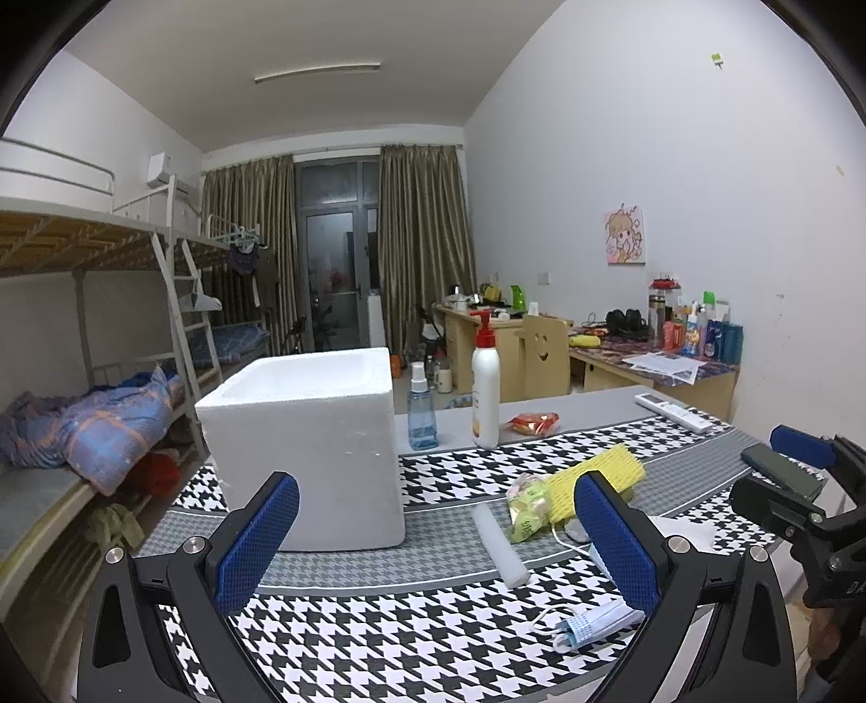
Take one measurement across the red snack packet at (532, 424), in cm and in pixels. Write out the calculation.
Actual size ≈ 7.9 cm
Edges: (507, 424), (556, 424)
Apparent size = 556 − 507 = 49 px
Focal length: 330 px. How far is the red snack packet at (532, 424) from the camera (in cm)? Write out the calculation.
Depth = focal length × actual size ÷ apparent size = 330 × 7.9 ÷ 49 = 53.2 cm
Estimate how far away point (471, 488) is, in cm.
38.4
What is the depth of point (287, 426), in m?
0.24
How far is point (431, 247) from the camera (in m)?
3.70
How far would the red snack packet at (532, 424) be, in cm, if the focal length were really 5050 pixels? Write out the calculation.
Depth = focal length × actual size ÷ apparent size = 5050 × 7.9 ÷ 49 = 814.2 cm
